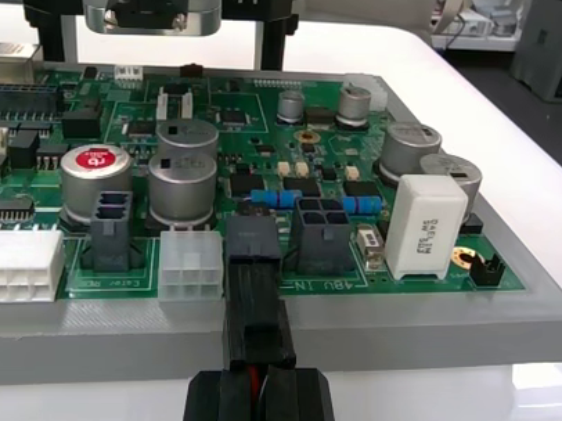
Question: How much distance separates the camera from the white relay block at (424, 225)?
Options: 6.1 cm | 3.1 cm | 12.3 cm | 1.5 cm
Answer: 12.3 cm

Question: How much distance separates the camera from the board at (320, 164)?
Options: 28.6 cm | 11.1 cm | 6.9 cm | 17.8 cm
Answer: 17.8 cm

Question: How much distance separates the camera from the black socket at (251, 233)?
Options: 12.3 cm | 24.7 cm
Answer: 12.3 cm

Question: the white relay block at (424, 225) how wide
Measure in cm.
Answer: 1.6 cm.

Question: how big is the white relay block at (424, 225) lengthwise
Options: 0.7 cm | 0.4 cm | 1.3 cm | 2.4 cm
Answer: 2.4 cm

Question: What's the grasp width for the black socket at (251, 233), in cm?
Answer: 1.2 cm.

